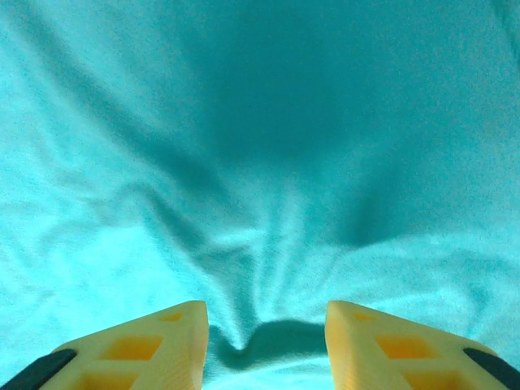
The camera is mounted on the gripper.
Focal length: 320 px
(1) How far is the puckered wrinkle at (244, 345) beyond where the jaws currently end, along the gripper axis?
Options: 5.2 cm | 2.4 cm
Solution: 2.4 cm
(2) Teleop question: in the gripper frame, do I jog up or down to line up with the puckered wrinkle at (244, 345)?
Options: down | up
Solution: down
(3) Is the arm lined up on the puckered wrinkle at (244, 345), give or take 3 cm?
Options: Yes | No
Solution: No
